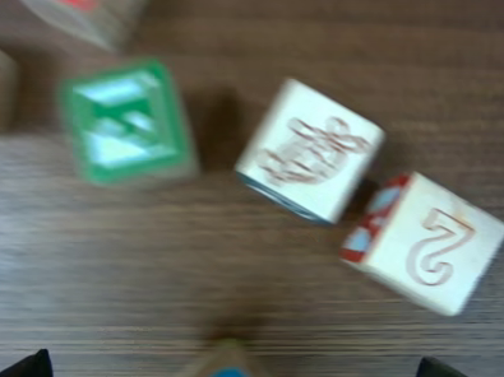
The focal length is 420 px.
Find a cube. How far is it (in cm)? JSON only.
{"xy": [424, 241], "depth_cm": 11.7}
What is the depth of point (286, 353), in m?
0.149
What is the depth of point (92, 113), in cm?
12.0
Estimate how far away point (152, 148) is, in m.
0.120
